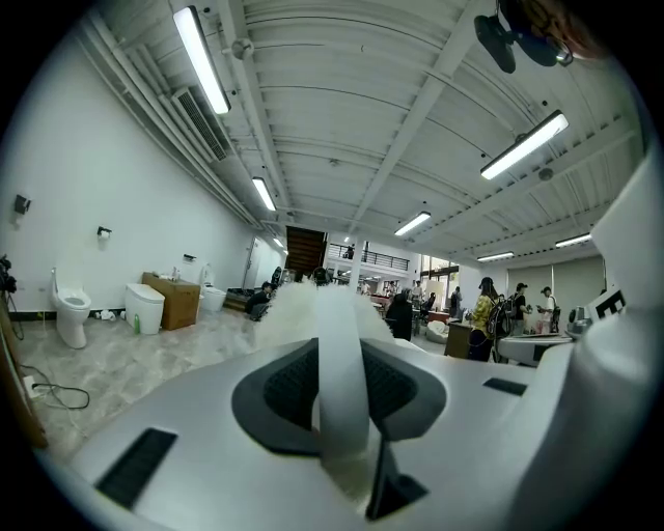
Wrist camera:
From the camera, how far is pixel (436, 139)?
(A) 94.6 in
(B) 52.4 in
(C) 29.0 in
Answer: B
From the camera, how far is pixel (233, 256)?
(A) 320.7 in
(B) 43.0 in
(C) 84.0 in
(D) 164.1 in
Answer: D
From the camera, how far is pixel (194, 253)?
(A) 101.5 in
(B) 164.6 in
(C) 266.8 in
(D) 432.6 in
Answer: A
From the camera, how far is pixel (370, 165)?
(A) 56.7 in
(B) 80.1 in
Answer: B
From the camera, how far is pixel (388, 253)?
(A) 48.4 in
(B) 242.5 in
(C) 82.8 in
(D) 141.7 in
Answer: B
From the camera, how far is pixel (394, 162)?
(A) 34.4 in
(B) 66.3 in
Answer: B
